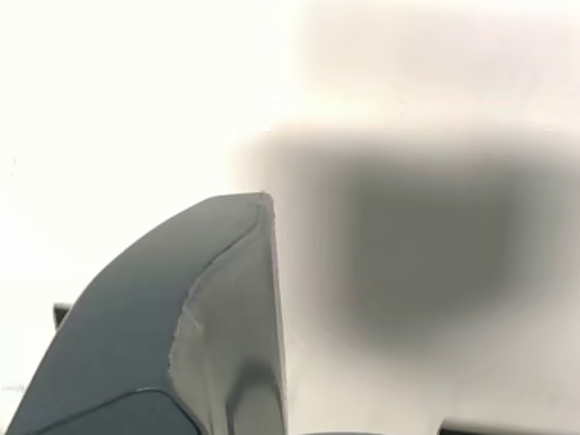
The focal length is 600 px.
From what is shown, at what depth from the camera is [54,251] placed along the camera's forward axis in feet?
0.869

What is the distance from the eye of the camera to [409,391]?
0.916ft

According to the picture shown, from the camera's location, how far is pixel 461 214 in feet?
0.788

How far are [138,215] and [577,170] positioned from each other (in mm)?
176

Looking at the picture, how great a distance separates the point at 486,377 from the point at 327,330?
7.6 cm

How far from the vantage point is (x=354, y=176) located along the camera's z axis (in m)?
0.238

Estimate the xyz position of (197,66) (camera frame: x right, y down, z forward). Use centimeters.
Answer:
(-3.5, -5.6, 22.5)

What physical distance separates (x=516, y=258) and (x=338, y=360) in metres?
0.091

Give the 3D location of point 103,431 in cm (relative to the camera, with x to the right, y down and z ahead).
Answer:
(-2.2, 2.5, 6.9)

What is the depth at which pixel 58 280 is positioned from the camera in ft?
0.889

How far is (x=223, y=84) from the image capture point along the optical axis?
227 millimetres

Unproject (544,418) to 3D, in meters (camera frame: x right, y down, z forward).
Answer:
(0.120, 0.095, 0.279)

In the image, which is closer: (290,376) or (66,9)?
(66,9)

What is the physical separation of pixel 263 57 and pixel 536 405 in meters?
0.199

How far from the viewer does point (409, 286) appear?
0.838ft

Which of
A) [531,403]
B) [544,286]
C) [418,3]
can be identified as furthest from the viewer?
[531,403]

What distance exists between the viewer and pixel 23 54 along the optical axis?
22.9 centimetres

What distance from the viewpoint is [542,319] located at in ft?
0.842

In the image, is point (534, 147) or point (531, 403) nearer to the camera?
point (534, 147)

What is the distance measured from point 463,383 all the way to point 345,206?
105mm

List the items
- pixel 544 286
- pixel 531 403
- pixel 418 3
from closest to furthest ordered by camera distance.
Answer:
pixel 418 3 < pixel 544 286 < pixel 531 403

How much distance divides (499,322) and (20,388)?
0.240 m
